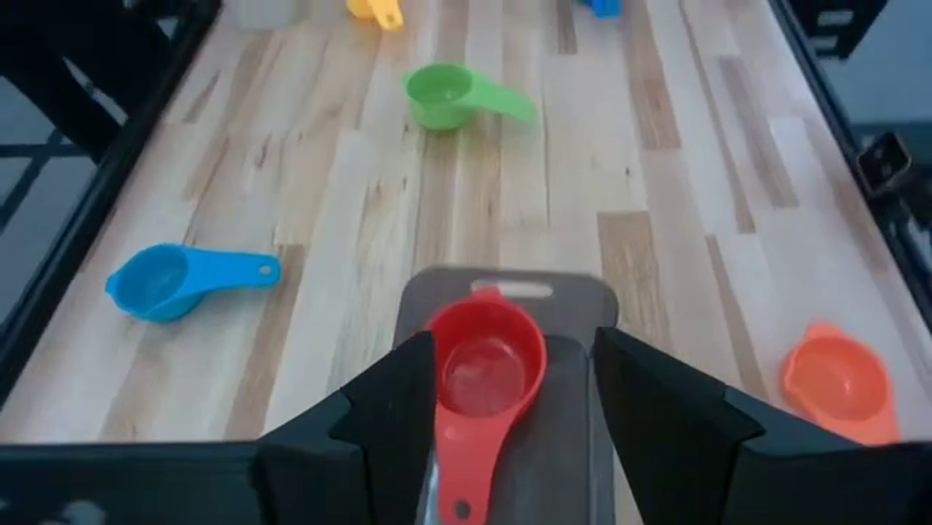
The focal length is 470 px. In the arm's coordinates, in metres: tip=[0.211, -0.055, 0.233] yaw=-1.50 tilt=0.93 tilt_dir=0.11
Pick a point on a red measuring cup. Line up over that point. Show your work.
Red measuring cup: at (490, 350)
Going straight down, the gripper lands at: (507, 496)
Error right in the picture ~ -0.009 m
Error up in the picture ~ 0.098 m
Picture right, in the arm's axes = (cos(yaw), sin(yaw)) = (cos(-1.50), sin(-1.50)) = (0.071, -0.997)
Picture up, in the arm's axes = (-sin(yaw), cos(yaw)) = (0.997, 0.071)
Move = error right * picture right + error up * picture up = -0.009 * (0.071, -0.997) + 0.098 * (0.997, 0.071) = (0.097, 0.016) m
Goal = tip + move = (0.211, -0.055) + (0.097, 0.016) = (0.308, -0.039) m
Length of the move = sqrt(0.097**2 + 0.016**2) = 0.098 m
Lined up already (within 0.02 m)? 0.098 >= 0.02, so no
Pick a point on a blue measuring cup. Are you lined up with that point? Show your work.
Blue measuring cup: at (160, 285)
Going straight down, the gripper lands at: (507, 496)
Error right in the picture ~ -0.301 m
Error up in the picture ~ 0.173 m
Picture right, in the arm's axes = (cos(yaw), sin(yaw)) = (cos(-1.50), sin(-1.50)) = (0.071, -0.997)
Picture up, in the arm's axes = (-sin(yaw), cos(yaw)) = (0.997, 0.071)
Move = error right * picture right + error up * picture up = -0.301 * (0.071, -0.997) + 0.173 * (0.997, 0.071) = (0.151, 0.312) m
Goal = tip + move = (0.211, -0.055) + (0.151, 0.312) = (0.362, 0.257) m
Length of the move = sqrt(0.151**2 + 0.312**2) = 0.347 m
Lined up (within 0.02 m)? 0.347 >= 0.02, so no
